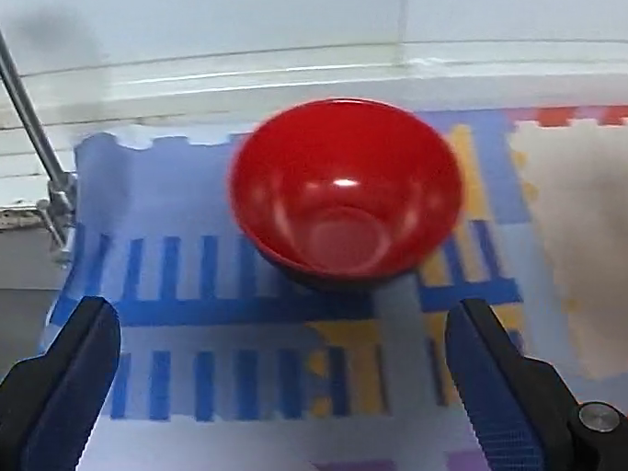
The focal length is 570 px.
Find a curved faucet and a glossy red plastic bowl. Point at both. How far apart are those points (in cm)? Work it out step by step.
Curved faucet: at (56, 212), depth ≈ 32.2 cm
Glossy red plastic bowl: at (347, 191), depth ≈ 33.6 cm
Difference in the image plane ≈ 17.6 cm
Depth difference = 33.6 − 32.2 = 1.4 cm
Straight-line distance = √(difference in the image plane² + depth difference²) = √(17.6² + 1.4²) = 17.7 cm
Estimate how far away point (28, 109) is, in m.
0.277
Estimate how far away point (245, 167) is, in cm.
30.2
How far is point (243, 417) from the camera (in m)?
0.265
